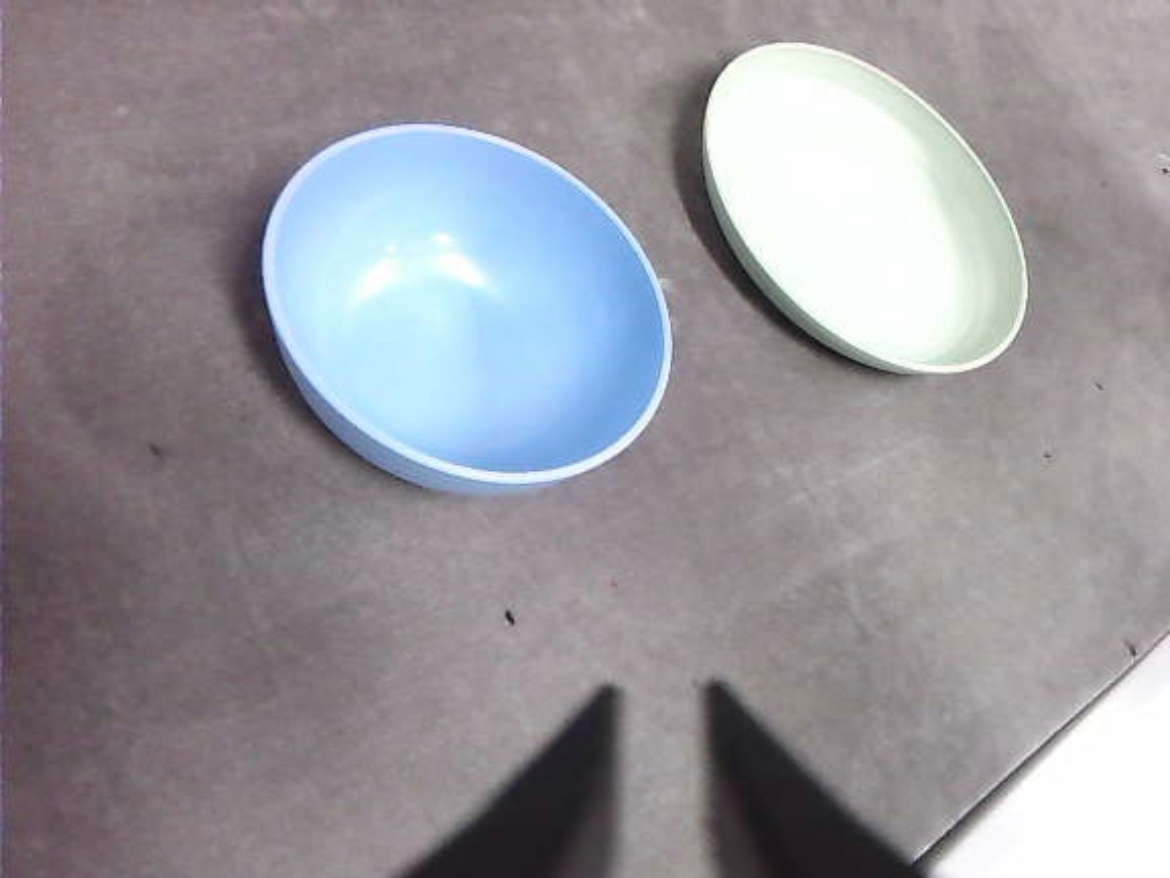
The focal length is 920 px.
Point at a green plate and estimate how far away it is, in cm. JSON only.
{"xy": [864, 214], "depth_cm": 50.5}
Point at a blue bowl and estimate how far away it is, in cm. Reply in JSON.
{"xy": [472, 314], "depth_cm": 35.7}
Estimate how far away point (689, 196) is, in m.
0.453
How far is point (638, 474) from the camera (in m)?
0.375
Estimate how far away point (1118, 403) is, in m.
0.548
